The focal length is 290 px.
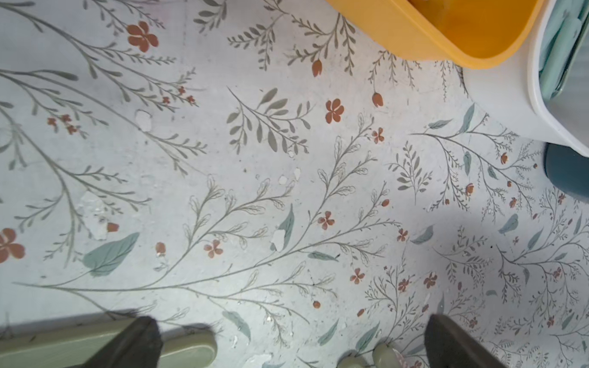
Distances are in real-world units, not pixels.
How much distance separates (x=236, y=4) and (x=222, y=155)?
0.085m

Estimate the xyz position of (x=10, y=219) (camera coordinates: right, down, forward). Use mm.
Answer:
(-149, 17, 155)

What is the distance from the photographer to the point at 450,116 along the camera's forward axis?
0.808 ft

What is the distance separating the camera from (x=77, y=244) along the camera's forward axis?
16.9cm

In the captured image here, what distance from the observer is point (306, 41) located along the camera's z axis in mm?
187

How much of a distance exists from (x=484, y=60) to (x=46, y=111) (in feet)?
0.782

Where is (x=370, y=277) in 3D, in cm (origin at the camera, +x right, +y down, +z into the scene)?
(6.6, 7.6, 25.6)

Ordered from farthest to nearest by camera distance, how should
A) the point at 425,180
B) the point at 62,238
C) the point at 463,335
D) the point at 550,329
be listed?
the point at 550,329, the point at 425,180, the point at 62,238, the point at 463,335

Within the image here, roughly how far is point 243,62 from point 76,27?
85 mm

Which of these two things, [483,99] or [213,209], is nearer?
[213,209]

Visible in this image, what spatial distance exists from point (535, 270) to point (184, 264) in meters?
0.402

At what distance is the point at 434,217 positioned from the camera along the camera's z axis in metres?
0.268

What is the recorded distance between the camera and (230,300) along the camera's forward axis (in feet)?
0.700

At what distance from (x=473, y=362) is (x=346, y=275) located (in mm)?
179

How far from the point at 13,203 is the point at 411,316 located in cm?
31.3

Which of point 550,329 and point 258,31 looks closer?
point 258,31

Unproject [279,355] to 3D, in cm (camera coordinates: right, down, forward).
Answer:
(-1.3, 12.9, 24.1)

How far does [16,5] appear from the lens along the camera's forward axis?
13.5 centimetres

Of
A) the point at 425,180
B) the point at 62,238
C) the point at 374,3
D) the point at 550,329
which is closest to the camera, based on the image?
the point at 374,3

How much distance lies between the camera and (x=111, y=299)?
0.601 feet

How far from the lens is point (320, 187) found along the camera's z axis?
0.713 ft

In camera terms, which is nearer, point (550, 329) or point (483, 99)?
point (483, 99)

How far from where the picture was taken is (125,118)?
0.162 meters
